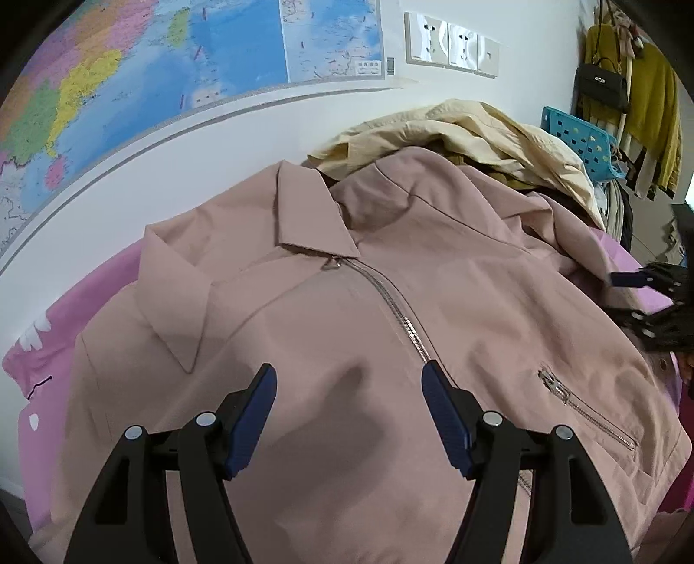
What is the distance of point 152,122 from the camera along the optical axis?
0.539 feet

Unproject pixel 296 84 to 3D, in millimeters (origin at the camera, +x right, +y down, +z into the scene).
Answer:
(-57, -237, 222)

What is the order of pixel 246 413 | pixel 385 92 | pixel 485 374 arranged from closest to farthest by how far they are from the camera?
pixel 246 413, pixel 485 374, pixel 385 92

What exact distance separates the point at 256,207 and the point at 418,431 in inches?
9.54

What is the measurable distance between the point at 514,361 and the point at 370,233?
0.167 metres

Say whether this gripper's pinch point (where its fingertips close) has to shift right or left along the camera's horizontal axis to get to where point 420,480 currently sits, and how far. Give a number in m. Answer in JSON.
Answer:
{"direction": "right", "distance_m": 0.041}

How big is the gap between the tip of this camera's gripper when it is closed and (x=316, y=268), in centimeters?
10.7

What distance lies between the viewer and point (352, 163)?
270mm

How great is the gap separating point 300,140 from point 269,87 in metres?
0.080

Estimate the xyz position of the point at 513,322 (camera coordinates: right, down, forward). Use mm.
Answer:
(128, 19, 176)

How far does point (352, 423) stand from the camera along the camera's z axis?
0.459 feet

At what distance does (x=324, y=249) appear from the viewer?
22.3cm

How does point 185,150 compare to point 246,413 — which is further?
point 185,150

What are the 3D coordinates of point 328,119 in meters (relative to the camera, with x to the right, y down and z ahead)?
(-0.024, -0.219, 0.274)

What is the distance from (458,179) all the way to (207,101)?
0.863 ft

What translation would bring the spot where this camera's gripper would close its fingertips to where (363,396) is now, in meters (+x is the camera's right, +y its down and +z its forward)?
(0.009, 0.023, 0.018)

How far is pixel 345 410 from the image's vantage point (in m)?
0.144

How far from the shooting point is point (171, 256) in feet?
0.616

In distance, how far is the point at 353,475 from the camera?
12.3cm

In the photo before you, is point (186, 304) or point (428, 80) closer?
point (186, 304)

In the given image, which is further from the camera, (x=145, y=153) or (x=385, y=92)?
(x=385, y=92)

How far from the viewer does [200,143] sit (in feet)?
0.698

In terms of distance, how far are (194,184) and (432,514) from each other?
353 millimetres

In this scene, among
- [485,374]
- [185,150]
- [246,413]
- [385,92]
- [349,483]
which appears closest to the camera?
[246,413]

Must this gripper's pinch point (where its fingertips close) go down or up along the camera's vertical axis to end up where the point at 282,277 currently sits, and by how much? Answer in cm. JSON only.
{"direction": "up", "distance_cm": 5.1}

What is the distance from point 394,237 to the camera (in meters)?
0.233

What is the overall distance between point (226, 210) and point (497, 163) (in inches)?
12.31
